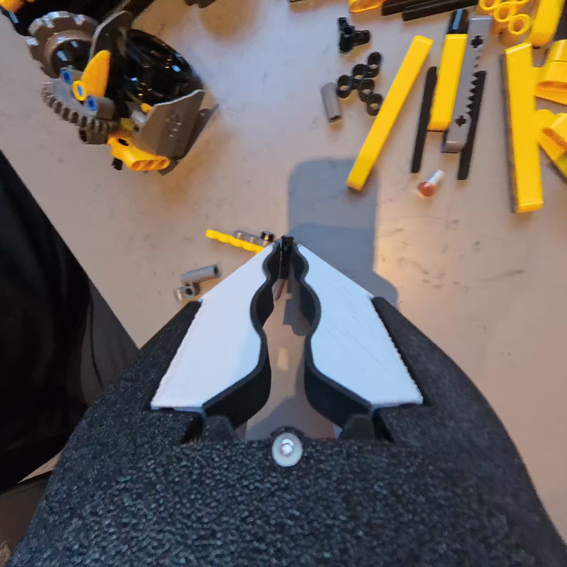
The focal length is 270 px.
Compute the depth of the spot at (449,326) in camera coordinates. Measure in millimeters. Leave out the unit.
145
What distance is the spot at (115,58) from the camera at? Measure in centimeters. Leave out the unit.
11.9
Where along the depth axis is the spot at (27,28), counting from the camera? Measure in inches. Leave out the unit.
5.5
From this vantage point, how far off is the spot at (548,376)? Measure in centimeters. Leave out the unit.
13.8
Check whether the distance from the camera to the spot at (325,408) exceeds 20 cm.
no
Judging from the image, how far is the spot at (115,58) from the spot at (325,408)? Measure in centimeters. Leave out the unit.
16.5
